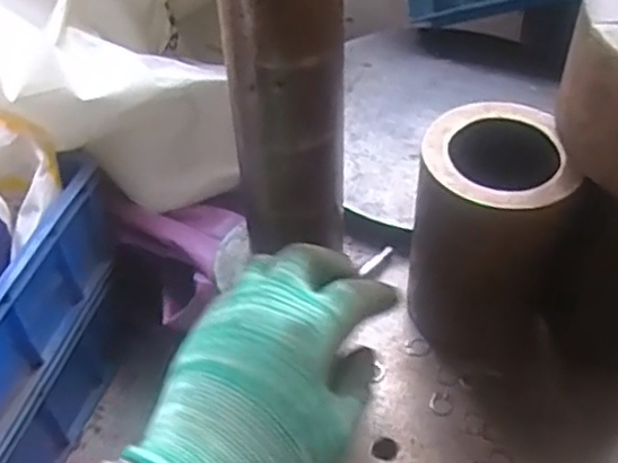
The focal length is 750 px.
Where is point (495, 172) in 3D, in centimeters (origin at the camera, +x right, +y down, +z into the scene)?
(10.0, -3.2, 39.7)

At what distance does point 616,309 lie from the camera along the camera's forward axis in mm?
431

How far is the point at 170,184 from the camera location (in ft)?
2.973

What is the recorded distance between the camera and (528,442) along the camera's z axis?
45.0 centimetres

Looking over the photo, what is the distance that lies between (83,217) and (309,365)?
579mm

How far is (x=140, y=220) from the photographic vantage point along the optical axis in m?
0.911

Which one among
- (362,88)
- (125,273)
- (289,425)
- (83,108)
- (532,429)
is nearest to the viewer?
(289,425)

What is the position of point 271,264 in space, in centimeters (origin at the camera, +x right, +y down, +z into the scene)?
(-1.9, 1.7, 38.3)

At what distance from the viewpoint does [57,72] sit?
0.772m

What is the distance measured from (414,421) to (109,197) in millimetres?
546

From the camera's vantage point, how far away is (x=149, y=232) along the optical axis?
0.923 meters

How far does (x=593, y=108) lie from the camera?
1.128ft

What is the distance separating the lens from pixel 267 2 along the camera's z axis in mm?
349

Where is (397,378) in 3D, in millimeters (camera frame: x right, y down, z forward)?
(55, 92, 462)

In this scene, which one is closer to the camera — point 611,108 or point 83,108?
point 611,108

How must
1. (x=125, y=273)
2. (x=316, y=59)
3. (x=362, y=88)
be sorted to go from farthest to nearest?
(x=125, y=273) > (x=362, y=88) > (x=316, y=59)

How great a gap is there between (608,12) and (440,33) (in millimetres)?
361

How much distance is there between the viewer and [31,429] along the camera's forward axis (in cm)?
81.2

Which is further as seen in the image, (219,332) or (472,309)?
(472,309)

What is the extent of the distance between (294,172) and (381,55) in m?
0.262

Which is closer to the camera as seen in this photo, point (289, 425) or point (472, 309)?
point (289, 425)

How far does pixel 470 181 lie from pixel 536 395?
0.151 meters

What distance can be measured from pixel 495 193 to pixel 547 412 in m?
0.153
